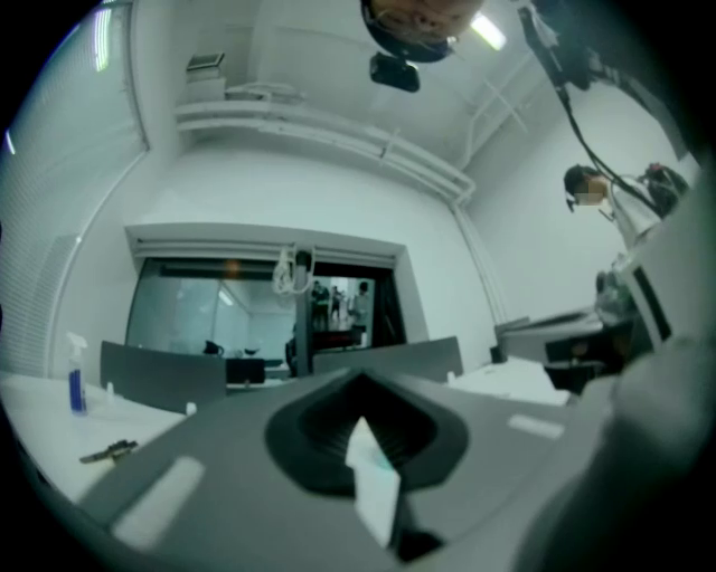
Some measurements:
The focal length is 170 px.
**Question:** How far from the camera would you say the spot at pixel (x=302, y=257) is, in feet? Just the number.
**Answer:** 3.9

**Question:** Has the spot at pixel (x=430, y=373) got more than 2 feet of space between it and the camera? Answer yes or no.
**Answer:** yes

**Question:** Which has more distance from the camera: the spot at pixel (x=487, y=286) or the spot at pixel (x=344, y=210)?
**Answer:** spot at pixel (x=487, y=286)

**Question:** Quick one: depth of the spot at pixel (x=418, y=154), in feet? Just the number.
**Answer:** 4.7

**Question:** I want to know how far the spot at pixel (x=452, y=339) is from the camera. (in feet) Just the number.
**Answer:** 2.8

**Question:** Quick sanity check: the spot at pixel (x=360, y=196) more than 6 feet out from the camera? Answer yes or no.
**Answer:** no

